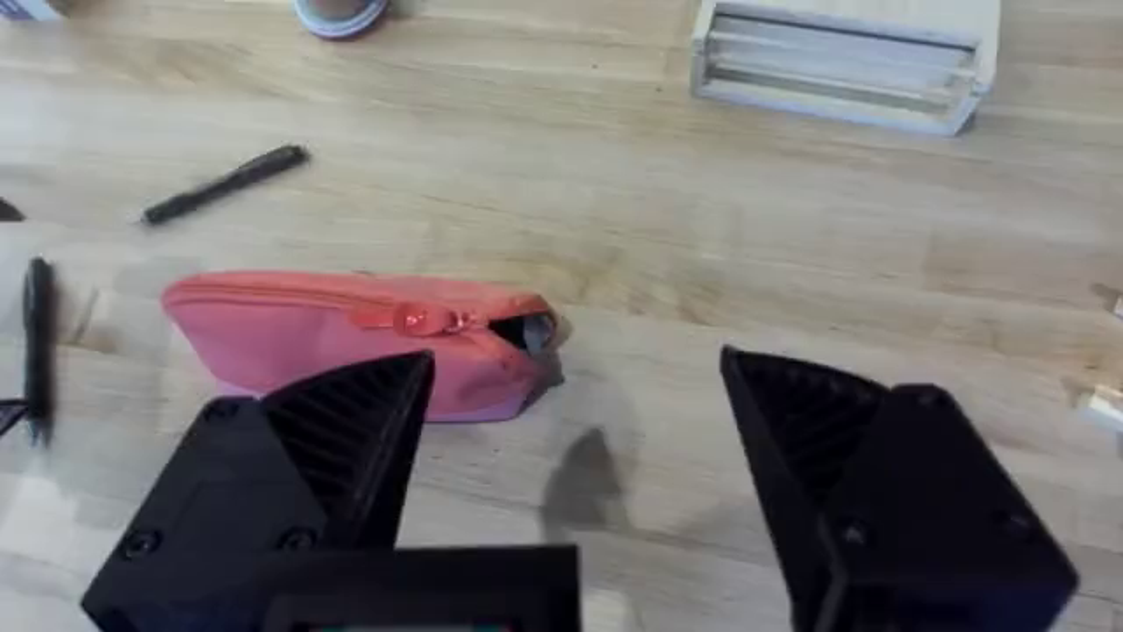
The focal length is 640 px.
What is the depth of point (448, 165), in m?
0.48
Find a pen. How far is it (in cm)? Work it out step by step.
Pixel: (286, 157)
Opposite edges: (140, 220), (304, 149)
Size in pixels = √((304 − 140)² + (220 − 149)²) = 179 px
True size ≈ 13.5 cm
Depth = focal length × true size ÷ size in pixels = 640 × 13.5 ÷ 179 = 48.3 cm
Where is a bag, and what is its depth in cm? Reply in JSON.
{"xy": [278, 325], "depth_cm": 36.2}
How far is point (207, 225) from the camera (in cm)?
48.9
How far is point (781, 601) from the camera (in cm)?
35.8
